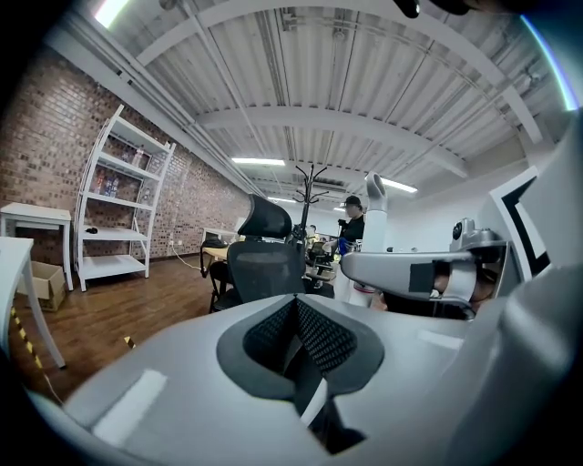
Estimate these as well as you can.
**Question:** Is the point at [230, 121] at less than 0.91 m from the camera?
(a) No (b) Yes
**Answer:** (a)

**Question:** From this vantage point, how far off is the point at [202, 120]?
(a) 2.90 m (b) 1.87 m
**Answer:** (b)

**Question:** I'd like the distance from the camera to the point at [323, 209].
(a) 5.16 m (b) 3.45 m (c) 7.70 m (d) 2.31 m
**Answer:** (a)

**Question:** What depth would a depth sensor at the camera report for the point at [295, 146]?
(a) 2.82 m (b) 5.26 m (c) 9.82 m
**Answer:** (a)

